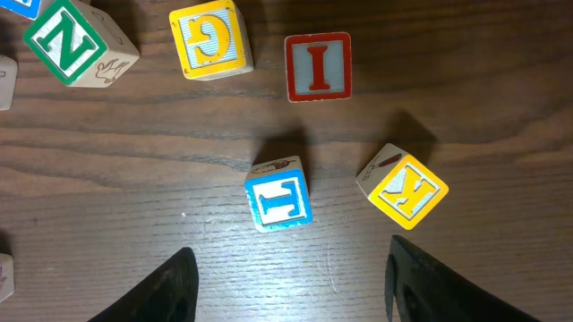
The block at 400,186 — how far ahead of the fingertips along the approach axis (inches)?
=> 2.2 in.
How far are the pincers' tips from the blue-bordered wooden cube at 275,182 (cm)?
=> 5.7 cm.
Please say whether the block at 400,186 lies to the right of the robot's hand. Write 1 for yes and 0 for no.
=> 1
